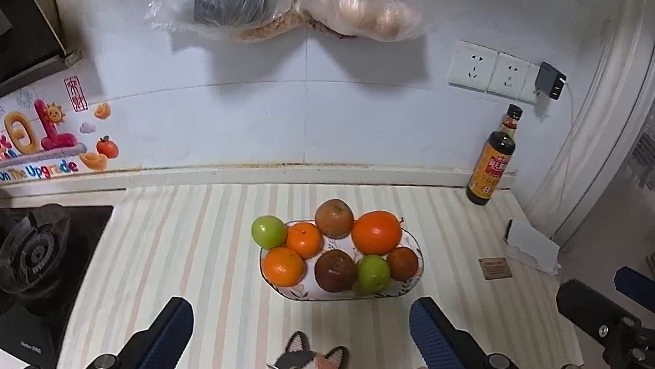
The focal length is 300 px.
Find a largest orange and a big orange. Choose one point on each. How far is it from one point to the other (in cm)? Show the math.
Largest orange: pixel (376, 233), depth ≈ 45.0 cm
Big orange: pixel (282, 266), depth ≈ 42.5 cm
Offset across the image ≈ 15.1 cm
Depth offset = 45.0 − 42.5 = 2.5 cm
Distance = √(offset across the image² + depth offset²) = √(15.1² + 2.5²) = 15.3 cm
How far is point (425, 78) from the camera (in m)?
0.450
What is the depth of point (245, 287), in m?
0.465
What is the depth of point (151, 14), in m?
0.247
